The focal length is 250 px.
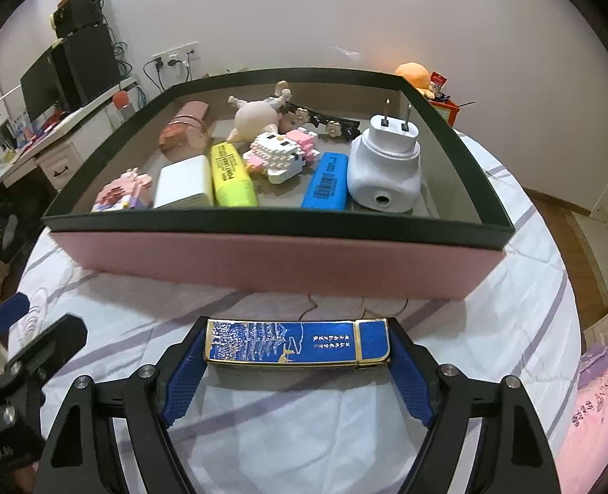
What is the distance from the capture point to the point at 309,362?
0.302 ft

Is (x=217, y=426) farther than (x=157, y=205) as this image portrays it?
No

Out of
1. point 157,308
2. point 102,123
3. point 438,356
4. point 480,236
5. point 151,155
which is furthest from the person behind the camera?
point 102,123

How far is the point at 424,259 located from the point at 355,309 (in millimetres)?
46

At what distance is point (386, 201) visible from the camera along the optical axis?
151 millimetres

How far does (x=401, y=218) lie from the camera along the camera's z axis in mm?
84

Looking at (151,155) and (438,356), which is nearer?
(438,356)

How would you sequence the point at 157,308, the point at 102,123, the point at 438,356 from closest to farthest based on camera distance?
the point at 438,356 → the point at 157,308 → the point at 102,123

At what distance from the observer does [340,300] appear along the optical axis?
0.128 meters

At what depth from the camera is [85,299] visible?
0.413ft

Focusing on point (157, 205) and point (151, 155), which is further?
point (151, 155)

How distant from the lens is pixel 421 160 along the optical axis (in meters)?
0.185

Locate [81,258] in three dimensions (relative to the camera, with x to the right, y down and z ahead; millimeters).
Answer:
(-165, 6, 130)

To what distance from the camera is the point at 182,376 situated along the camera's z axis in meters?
0.071

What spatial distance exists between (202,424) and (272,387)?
4.1 cm

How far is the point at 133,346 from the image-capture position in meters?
0.111

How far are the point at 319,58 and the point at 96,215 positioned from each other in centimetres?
110.2

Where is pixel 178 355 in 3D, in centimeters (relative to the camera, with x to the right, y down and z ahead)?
(-4.6, 3.9, 7.7)

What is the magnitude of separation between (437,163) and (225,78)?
24.8 centimetres

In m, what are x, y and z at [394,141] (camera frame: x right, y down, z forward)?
(0.053, -0.061, 0.129)

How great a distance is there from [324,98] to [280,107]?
7.8 cm

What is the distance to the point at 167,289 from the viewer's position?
0.134 metres

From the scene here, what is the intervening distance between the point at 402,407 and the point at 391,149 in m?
0.137
